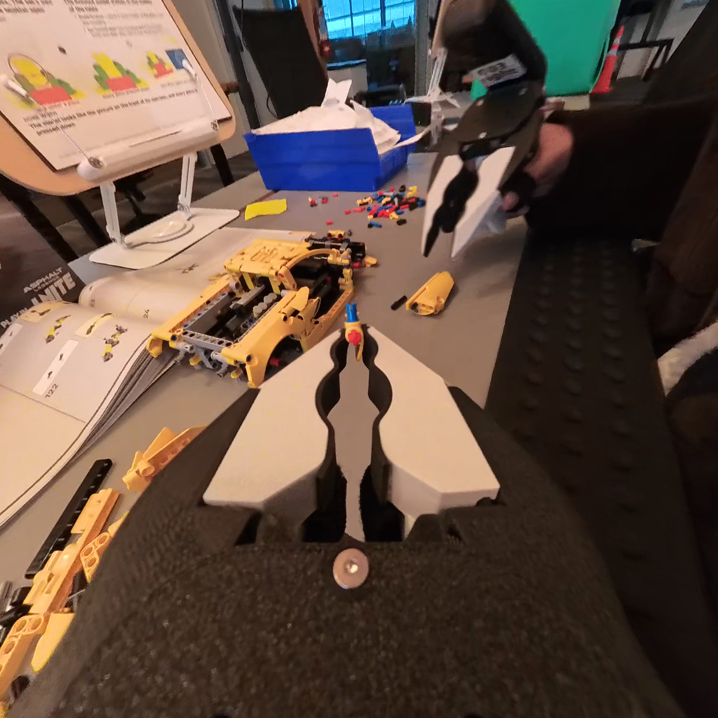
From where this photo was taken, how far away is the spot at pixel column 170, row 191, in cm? 301.4
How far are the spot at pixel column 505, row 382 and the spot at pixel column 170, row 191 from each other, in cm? 383.1
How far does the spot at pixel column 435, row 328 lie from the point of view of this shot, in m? 0.283
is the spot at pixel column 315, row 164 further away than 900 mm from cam No
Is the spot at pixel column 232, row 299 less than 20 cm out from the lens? No
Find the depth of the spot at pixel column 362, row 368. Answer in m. 0.259
